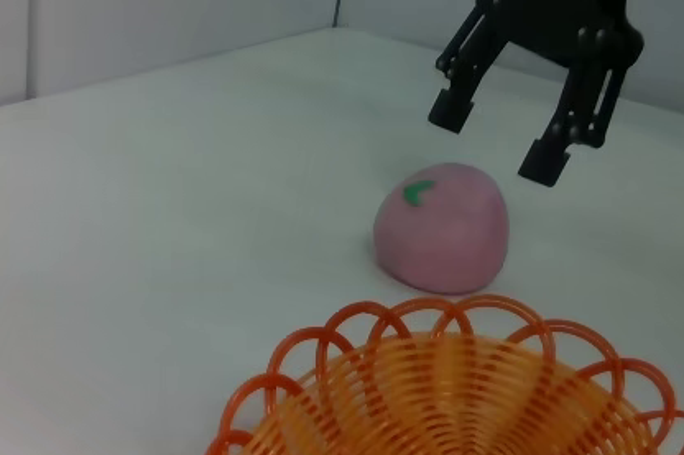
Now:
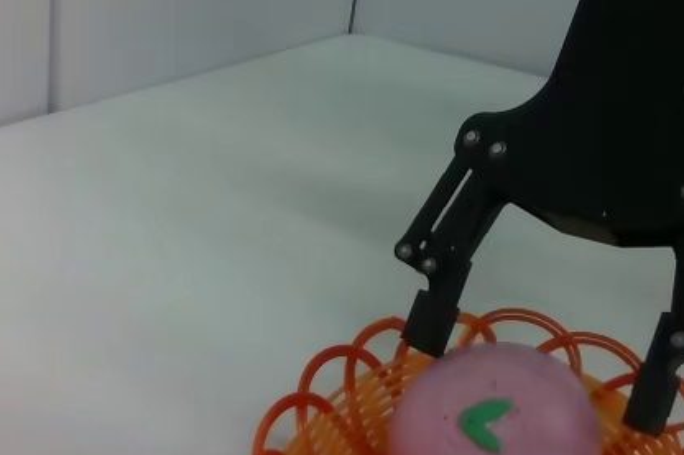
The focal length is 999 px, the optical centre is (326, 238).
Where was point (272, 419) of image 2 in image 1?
[239, 399]
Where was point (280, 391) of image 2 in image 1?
[249, 374]
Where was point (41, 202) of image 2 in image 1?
[16, 186]
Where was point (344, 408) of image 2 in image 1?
[314, 391]
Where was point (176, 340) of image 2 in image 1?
[148, 325]
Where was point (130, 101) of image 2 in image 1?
[111, 88]
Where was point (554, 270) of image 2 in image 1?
[533, 262]
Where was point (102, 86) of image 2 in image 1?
[83, 72]
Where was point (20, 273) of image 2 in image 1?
out of view
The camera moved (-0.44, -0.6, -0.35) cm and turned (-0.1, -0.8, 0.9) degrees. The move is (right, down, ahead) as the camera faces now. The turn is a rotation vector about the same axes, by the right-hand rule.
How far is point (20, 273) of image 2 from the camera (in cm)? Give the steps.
Match in image 1: out of view, so can't triangulate
Depth ~ 42.4 cm
